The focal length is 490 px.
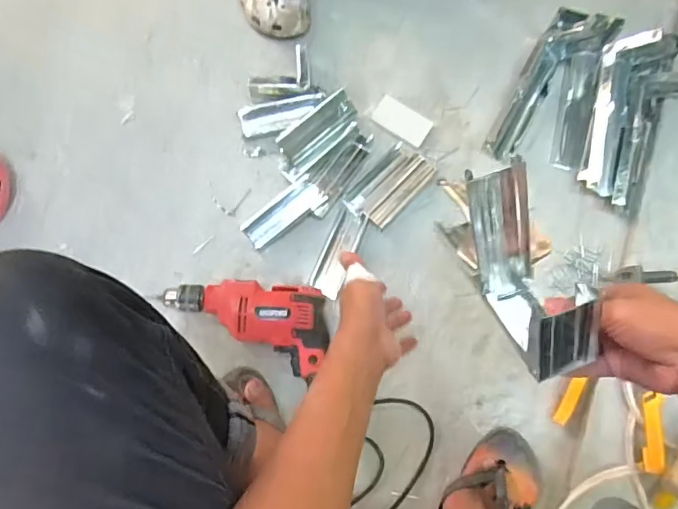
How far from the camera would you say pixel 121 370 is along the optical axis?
296mm

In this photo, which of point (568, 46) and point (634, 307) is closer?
point (634, 307)

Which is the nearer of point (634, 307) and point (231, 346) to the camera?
point (634, 307)

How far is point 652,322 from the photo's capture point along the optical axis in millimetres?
373

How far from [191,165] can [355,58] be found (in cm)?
33.5

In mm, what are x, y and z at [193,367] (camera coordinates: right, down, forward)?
(-105, 82, 357)

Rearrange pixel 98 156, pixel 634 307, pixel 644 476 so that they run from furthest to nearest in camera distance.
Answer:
pixel 98 156, pixel 644 476, pixel 634 307

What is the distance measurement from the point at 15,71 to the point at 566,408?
1.013 m

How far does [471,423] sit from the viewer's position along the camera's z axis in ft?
2.329

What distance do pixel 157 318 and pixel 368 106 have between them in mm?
580

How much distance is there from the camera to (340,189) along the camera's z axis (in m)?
0.778

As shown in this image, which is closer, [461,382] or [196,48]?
[461,382]

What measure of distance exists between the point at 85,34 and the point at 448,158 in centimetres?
64.4

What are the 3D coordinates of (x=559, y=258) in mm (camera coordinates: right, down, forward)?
(346, 7, 777)

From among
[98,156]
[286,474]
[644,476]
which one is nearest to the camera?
[286,474]

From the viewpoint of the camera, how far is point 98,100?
799 mm

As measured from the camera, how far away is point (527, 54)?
2.708ft

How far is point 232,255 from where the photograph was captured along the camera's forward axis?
760 mm

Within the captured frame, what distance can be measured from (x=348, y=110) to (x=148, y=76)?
339mm

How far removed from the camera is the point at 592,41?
0.818 m

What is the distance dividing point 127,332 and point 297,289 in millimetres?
417

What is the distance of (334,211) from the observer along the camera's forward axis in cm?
77.3

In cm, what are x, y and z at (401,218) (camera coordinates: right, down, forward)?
(10.1, -5.7, 79.2)
